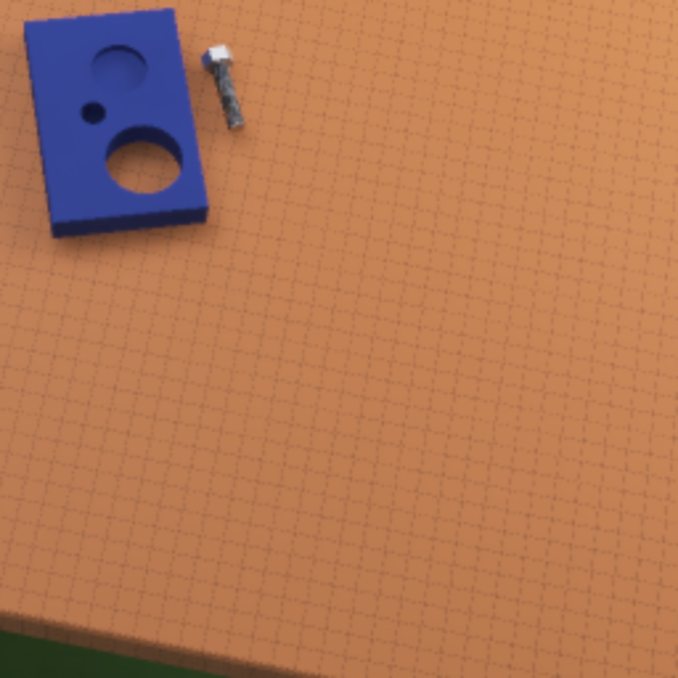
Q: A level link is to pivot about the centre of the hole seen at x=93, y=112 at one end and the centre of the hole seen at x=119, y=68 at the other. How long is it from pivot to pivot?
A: 0.032m
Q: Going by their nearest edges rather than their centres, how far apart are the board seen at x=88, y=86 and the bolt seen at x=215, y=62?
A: 0.012m
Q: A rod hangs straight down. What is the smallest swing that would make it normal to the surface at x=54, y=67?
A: 0°
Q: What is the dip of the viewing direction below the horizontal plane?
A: 64°
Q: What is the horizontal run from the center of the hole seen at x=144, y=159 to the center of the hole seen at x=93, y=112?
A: 0.039m
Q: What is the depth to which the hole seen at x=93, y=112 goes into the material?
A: 0.013m
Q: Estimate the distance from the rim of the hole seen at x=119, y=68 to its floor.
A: 0.006m
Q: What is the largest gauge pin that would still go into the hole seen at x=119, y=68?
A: 0.031m
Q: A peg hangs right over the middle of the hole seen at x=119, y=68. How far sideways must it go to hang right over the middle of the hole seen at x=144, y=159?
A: 0.058m
